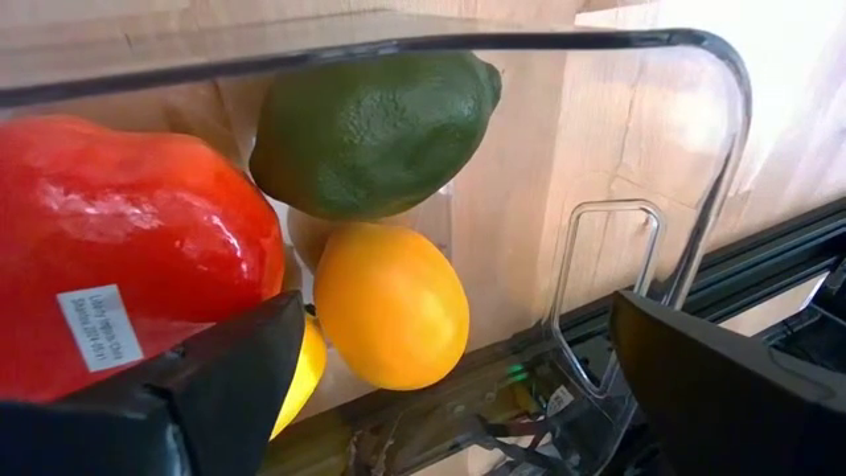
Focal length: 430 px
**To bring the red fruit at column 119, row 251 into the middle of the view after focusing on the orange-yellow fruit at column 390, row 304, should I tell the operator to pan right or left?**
Left.

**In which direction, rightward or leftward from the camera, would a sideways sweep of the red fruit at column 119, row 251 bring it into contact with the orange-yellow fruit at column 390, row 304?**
Rightward.

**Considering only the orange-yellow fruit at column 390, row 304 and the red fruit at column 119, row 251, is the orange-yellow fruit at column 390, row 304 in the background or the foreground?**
The background.

